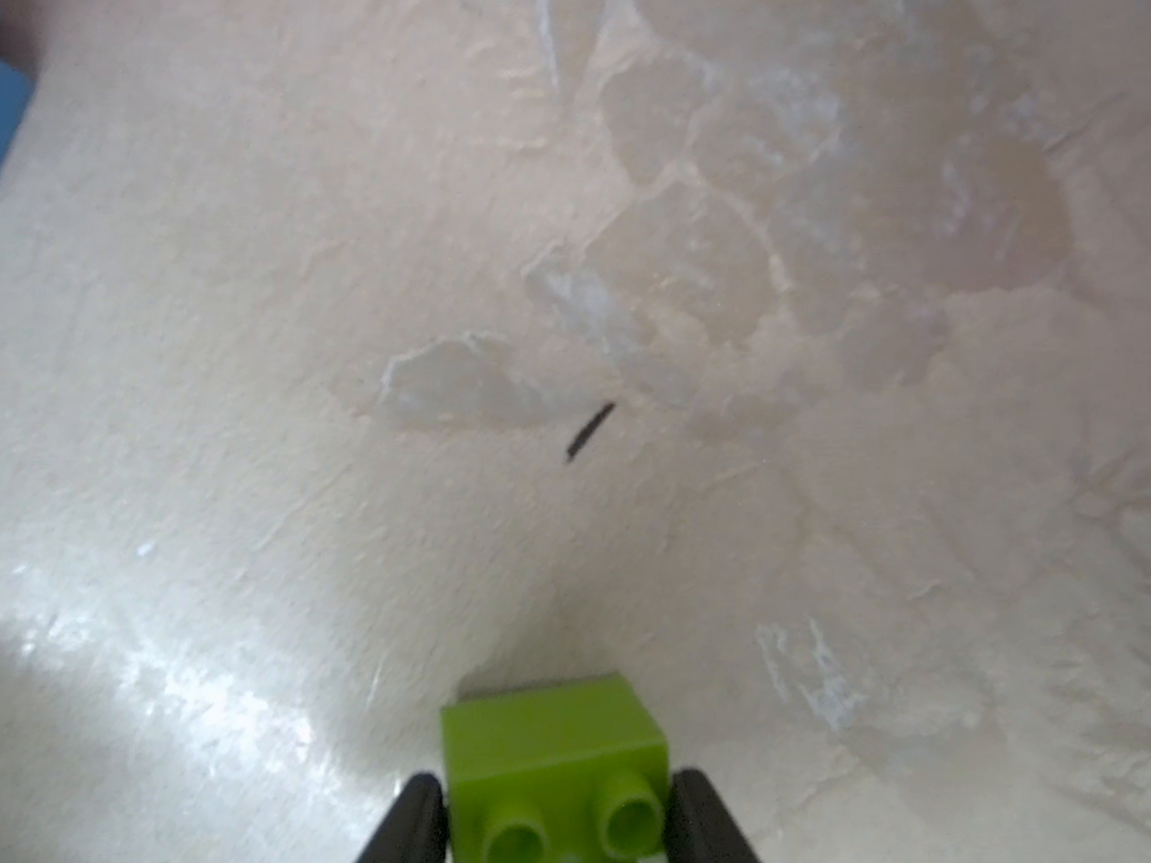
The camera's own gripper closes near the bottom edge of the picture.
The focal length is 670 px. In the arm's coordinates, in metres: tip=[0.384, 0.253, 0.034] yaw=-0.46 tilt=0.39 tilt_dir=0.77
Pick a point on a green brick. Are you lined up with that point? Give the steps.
Green brick: pixel (550, 757)
Where the gripper would land: (561, 820)
Gap right in the image ~ -0.002 m
Gap up in the image ~ 0.011 m
Image right, in the arm's axes = (cos(yaw), sin(yaw)) = (cos(-0.46), sin(-0.46)) = (0.896, -0.444)
Image up, in the arm's axes = (-sin(yaw), cos(yaw)) = (0.444, 0.896)
Move = gap right * image right + gap up * image up = -0.002 * (0.896, -0.444) + 0.011 * (0.444, 0.896) = (0.003, 0.011) m
Target = tip + move = (0.384, 0.253) + (0.003, 0.011) = (0.387, 0.264) m
Length of the move = sqrt(0.003**2 + 0.011**2) = 0.011 m
Lined up (within 0.02 m)? 0.011 < 0.02, so yes
